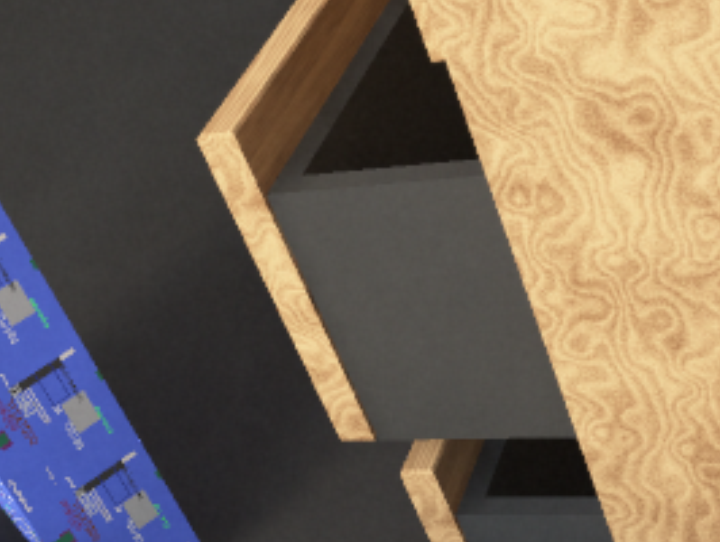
Which of these two is further from the camera: the surface at <453, 413>, the surface at <177, 429>? Reply in plain English.
The surface at <177, 429> is the farther one.
Which of these two is further from the camera: the surface at <583, 467>, the surface at <586, 212>? Reply in plain English.
The surface at <583, 467> is the farther one.
Which of these two is further from the camera: the surface at <678, 380>, the surface at <634, 69>? Reply in plain English.
The surface at <678, 380> is the farther one.
Give the 3D distance separating the surface at <634, 69> and the surface at <177, 429>. Give it in inches. Reply in plain English.
18.4 in
Need depth of the surface at <431, 98> from the camera. Give it in inches. Reply in plain English.
That's 20.2 in.
